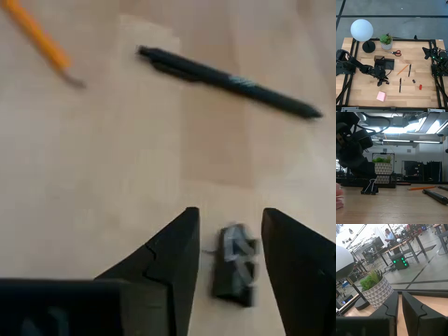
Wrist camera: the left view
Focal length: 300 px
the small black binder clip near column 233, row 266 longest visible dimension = 3.6 centimeters
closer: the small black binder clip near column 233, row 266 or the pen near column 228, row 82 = the small black binder clip
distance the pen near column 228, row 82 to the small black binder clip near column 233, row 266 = 12.9 centimeters
